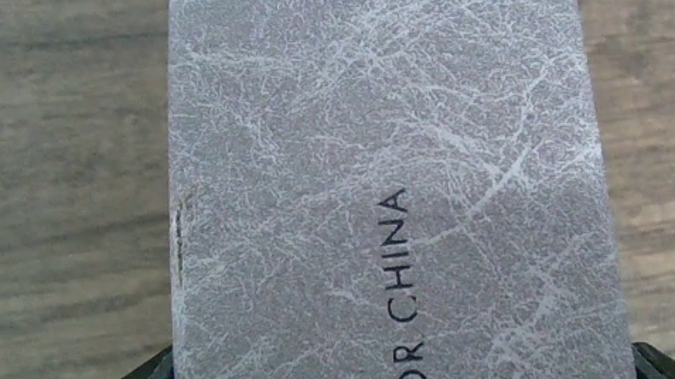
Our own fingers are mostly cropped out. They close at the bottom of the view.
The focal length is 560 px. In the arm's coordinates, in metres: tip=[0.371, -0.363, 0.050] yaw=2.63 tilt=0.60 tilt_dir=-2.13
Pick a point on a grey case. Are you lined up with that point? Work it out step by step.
Grey case: at (401, 317)
Going straight down, the gripper lands at: (412, 376)
Error right in the image ≈ -0.002 m
Error up in the image ≈ 0.012 m
Image right, in the arm's axes = (cos(yaw), sin(yaw)) = (cos(2.63), sin(2.63)) = (-0.872, 0.490)
Image up, in the arm's axes = (-sin(yaw), cos(yaw)) = (-0.490, -0.872)
Move = error right × image right + error up × image up = -0.002 × (-0.872, 0.490) + 0.012 × (-0.490, -0.872) = (-0.004, -0.011) m
New position = tip + move = (0.371, -0.363) + (-0.004, -0.011) = (0.367, -0.374) m
Length of the move = √((-0.004)² + (-0.011)²) = 0.012 m
Lined up (within 0.02 m)? 0.012 < 0.02, so yes
